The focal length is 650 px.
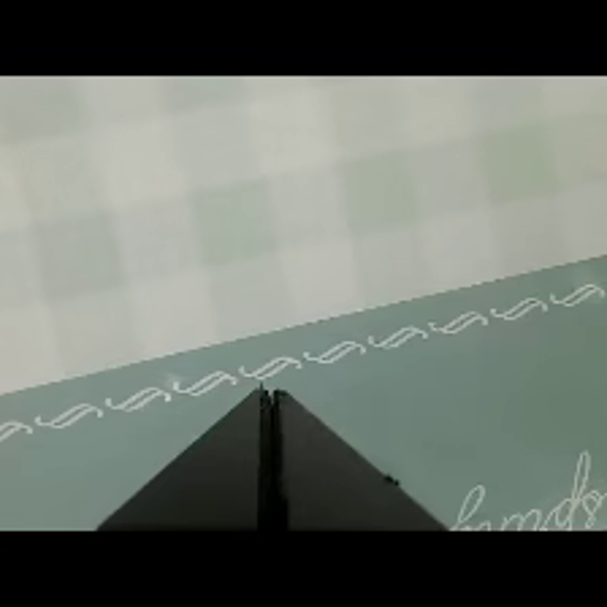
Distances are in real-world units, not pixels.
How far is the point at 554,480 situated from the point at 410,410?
9.5cm

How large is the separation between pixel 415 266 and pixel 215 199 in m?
0.111

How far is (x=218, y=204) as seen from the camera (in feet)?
1.083

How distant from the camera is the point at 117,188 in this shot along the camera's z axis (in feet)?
1.058

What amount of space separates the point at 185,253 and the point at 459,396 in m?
0.166

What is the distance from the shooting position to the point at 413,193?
1.127ft

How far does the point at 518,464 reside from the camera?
1.190 ft

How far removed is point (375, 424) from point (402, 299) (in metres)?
0.068

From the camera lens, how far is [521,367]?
359 millimetres

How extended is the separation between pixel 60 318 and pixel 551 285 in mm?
261

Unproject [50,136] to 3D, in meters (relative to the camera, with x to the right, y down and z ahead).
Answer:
(-0.113, -0.086, 0.316)

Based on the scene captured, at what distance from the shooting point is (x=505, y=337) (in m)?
0.356

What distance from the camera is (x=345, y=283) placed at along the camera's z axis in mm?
342

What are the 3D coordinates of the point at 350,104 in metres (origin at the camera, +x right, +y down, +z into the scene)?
(0.035, -0.108, 0.335)

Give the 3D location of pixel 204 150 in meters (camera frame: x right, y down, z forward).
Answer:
(-0.039, -0.082, 0.327)

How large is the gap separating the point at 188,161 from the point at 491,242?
167 mm

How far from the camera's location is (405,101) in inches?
13.35

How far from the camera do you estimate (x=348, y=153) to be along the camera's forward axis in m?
0.337
